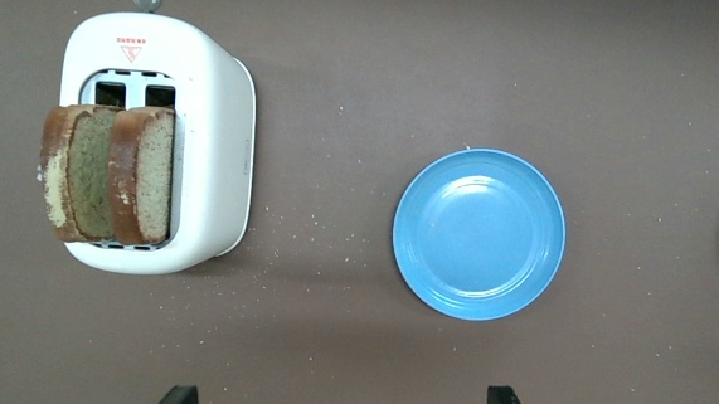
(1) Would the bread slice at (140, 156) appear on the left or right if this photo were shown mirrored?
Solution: Right.
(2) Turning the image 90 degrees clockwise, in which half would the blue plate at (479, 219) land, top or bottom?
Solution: Bottom.
